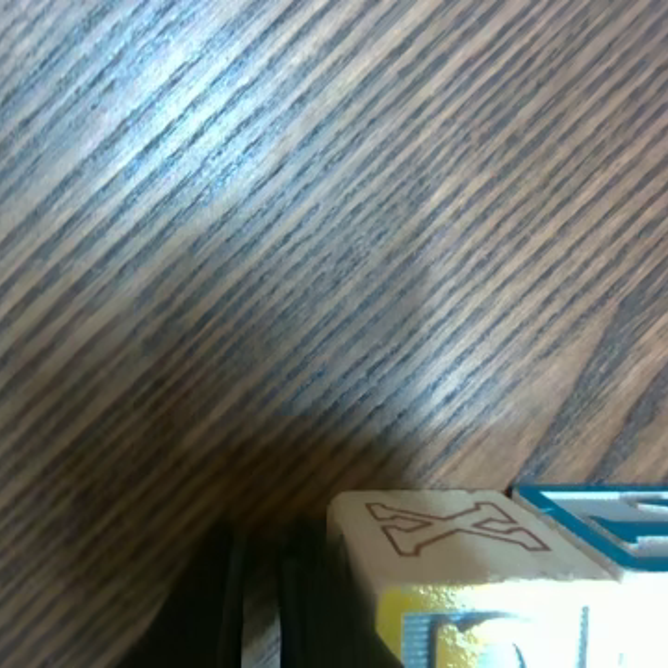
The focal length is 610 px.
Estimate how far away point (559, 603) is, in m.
0.07
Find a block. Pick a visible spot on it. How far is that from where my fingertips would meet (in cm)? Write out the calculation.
Where the fingertips would meet: pixel (249, 549), depth ≈ 9.5 cm
Block: pixel (481, 587), depth ≈ 7.1 cm
Forward = object depth − fingertip depth = 7.1 − 9.5 = -2.4 cm
Right of the fingertips ≈ 2.8 cm
Down from the fingertips ≈ -0.4 cm
Total distance = √(forward² + right² + down²) = √((-2.4)² + 2.8² + (-0.4)²) = 3.7 cm
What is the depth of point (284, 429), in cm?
9.5
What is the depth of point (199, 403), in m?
0.09
